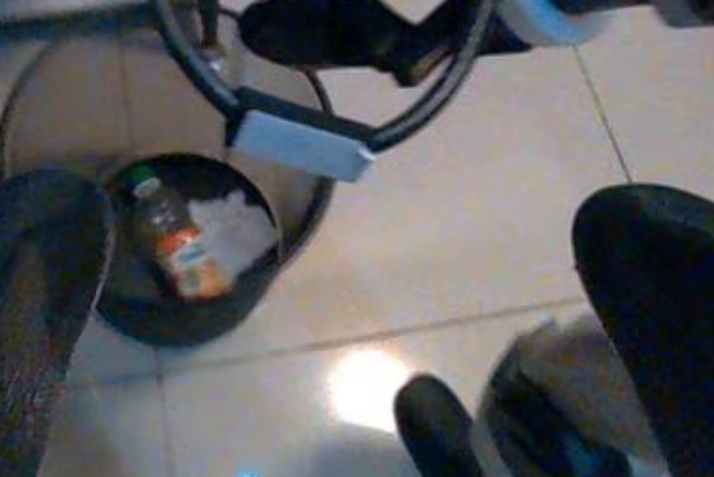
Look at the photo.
| the bottle camera range | 71.4 cm |
| the bottle size along longest axis | 14.0 cm |
| grip width for the bottle | 5.2 cm |
